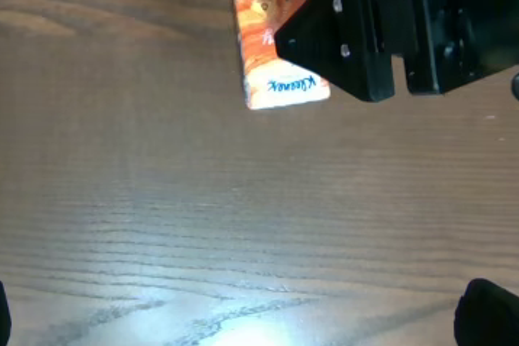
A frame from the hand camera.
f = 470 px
Operator: if the hand moves 0.09 m straight ahead, does it still fall short of the orange packet
Robot: Yes.
Operator: Check whether the orange packet lies right of the TCP.
Robot: Yes.
